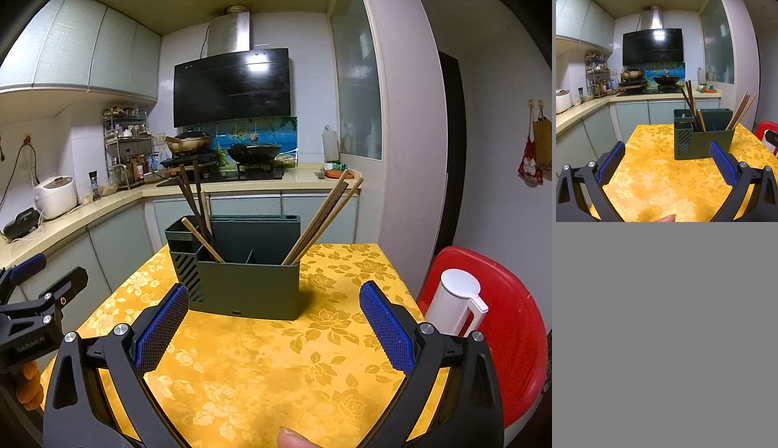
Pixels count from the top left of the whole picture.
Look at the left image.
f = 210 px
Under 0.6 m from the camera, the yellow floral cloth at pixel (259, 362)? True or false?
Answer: True
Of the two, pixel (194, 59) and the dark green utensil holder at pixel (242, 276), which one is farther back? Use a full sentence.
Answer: Comparing how far pixel (194, 59) and the dark green utensil holder at pixel (242, 276) are from the camera, the farther is pixel (194, 59).
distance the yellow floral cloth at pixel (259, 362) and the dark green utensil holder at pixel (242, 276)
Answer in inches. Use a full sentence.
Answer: A straight line from the yellow floral cloth at pixel (259, 362) to the dark green utensil holder at pixel (242, 276) would be 5.2 in long.
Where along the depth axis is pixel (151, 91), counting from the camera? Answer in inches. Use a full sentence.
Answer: From the viewpoint of this photo, pixel (151, 91) is 48.4 in away.
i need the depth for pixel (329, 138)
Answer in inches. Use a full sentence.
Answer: From the lens, pixel (329, 138) is about 51.6 in away.
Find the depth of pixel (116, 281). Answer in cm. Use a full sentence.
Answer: The range from the camera to pixel (116, 281) is 82.1 cm.
